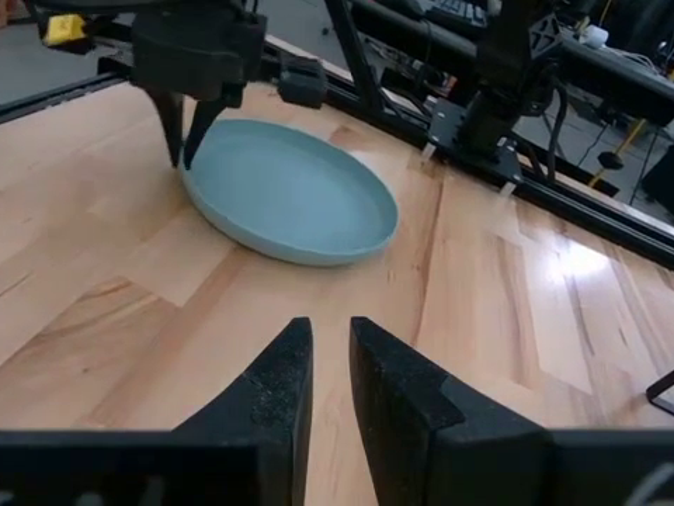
**Figure out the depth difference between the surface at <233, 262> and the closer surface at <135, 404>
Use inches.**
4 in

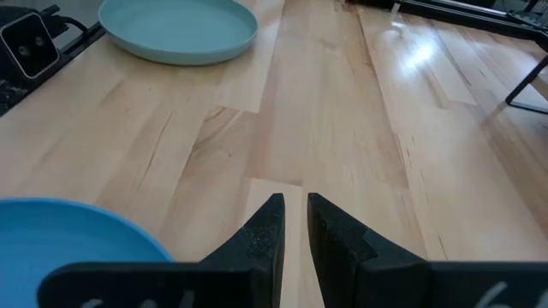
**Figure out the depth difference between the surface at <288, 38> and the closer surface at <270, 62>
Use inches.**
2 in

